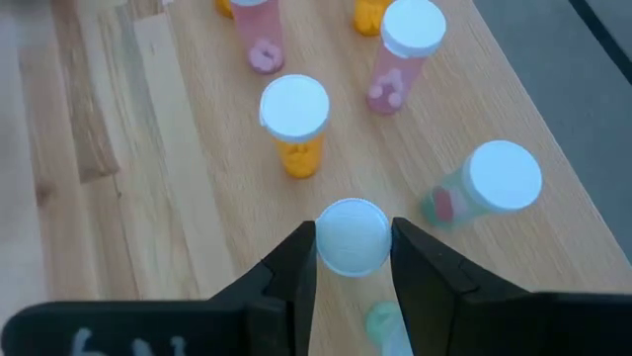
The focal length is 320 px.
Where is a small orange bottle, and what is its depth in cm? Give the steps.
Location: (294, 99)
Edges: (260, 119), (323, 130)
Size in the image = √((323 − 260)² + (130 − 119)²) = 64 px
Actual size ≈ 2.4 cm
Depth = focal length × actual size ÷ size in the image = 320 × 2.4 ÷ 64 = 12.0 cm
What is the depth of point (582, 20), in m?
1.45
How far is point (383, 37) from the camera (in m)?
0.14
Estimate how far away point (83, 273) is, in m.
0.30
